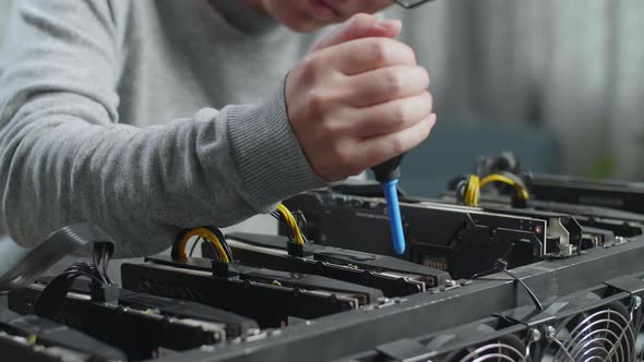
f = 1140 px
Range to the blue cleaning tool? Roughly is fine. about 88 cm
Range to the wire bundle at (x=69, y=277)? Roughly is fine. about 82 cm
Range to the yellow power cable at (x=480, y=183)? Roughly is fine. about 119 cm
